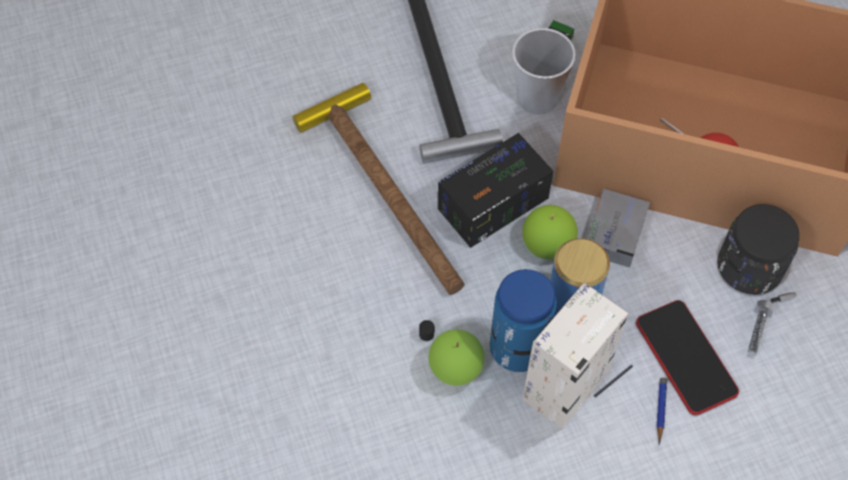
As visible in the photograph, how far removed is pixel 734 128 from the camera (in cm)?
169.4

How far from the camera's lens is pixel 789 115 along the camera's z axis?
170.5 cm

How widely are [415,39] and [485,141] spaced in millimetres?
216

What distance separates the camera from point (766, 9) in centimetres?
161.2

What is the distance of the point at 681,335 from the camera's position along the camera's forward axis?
5.031 ft

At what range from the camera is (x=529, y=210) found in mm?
1629

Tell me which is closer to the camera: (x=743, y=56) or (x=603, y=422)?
(x=603, y=422)

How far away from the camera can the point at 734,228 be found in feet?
4.967

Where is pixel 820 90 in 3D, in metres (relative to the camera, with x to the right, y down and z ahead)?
(0.552, -0.208, 1.714)

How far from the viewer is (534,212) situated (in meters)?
1.565

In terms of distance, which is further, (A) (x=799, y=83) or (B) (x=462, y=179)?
(A) (x=799, y=83)

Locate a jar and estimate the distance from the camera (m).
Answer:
(520, 317), 1.390 m

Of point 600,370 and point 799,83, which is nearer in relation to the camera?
point 600,370

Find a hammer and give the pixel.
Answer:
(446, 98)

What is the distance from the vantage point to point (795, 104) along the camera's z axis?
1714mm

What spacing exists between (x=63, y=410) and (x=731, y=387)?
0.811m

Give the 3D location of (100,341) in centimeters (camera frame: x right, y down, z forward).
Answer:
(-40.4, 12.7, 153.6)

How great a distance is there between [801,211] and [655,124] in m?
0.253

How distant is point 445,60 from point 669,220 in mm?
394
